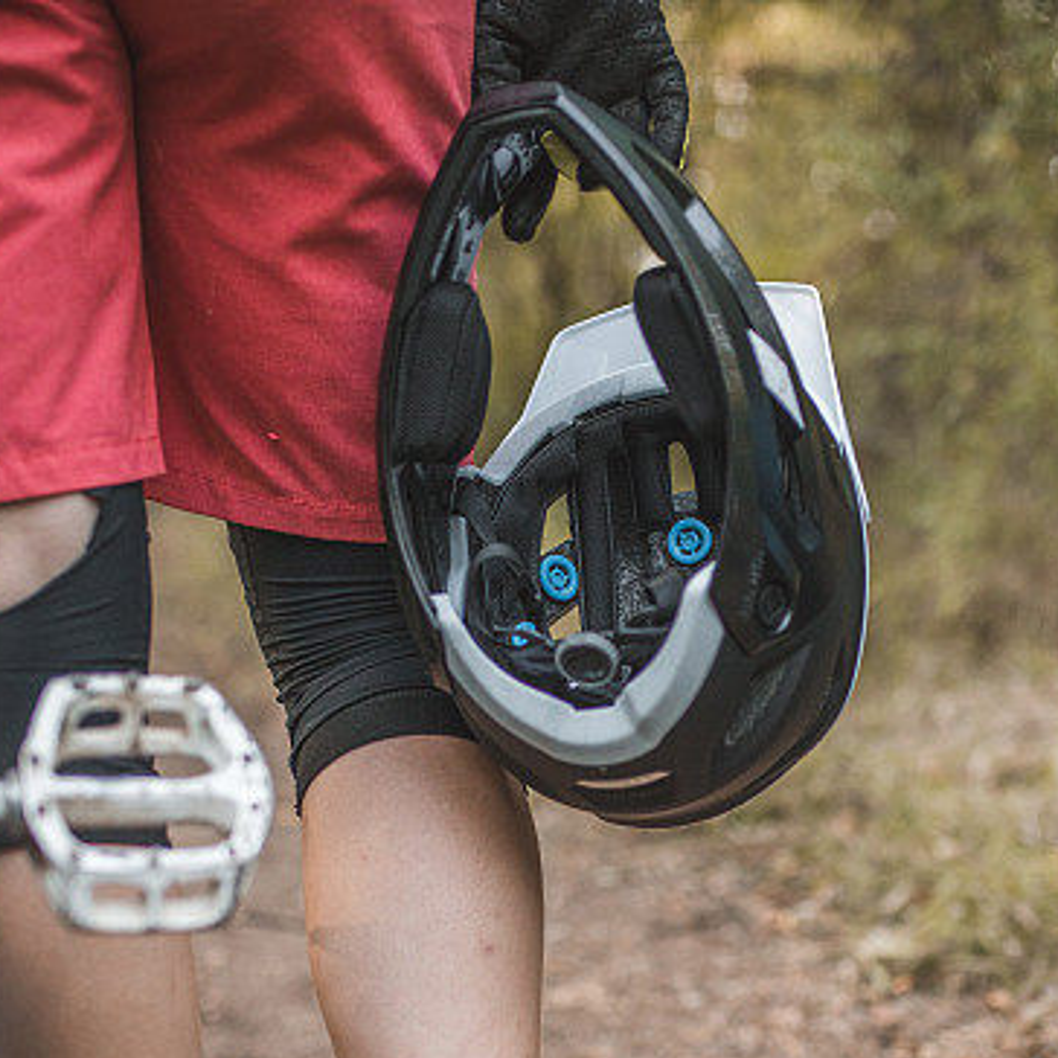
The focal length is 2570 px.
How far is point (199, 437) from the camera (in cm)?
126.7
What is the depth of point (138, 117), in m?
1.215
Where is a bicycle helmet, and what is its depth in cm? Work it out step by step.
Pixel: (623, 498)
Edges: (524, 91), (699, 818)
Apparent size = sqrt((699 - 524)^2 + (818 - 91)^2) = 748 px
Actual size: about 35.0 cm
Distance from the camera = focal length * actual size / apparent size = 2570 * 35.0 / 748 = 120.3 cm
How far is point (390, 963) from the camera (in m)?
1.236
